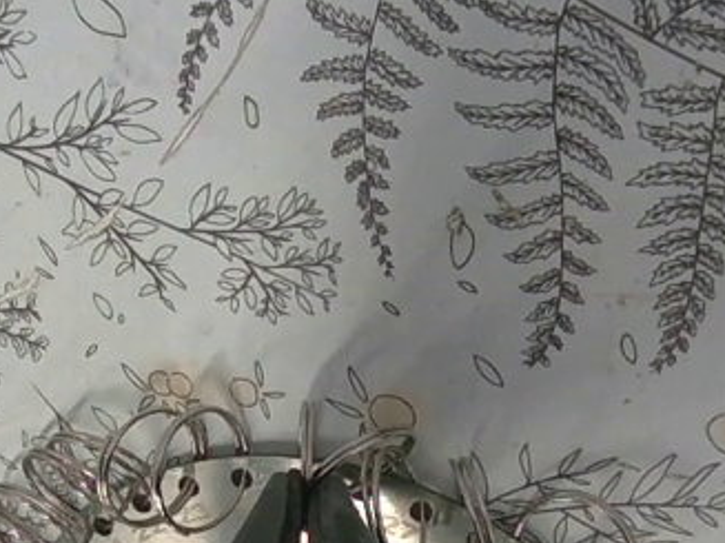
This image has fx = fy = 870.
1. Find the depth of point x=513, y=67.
13.4 centimetres, roughly.
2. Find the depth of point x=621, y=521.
14.9 centimetres, roughly.
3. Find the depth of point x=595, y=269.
13.9 centimetres, roughly.
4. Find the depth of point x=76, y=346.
16.3 centimetres, roughly.
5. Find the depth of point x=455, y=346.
14.7 centimetres, roughly.
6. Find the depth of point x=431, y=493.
15.4 centimetres, roughly.
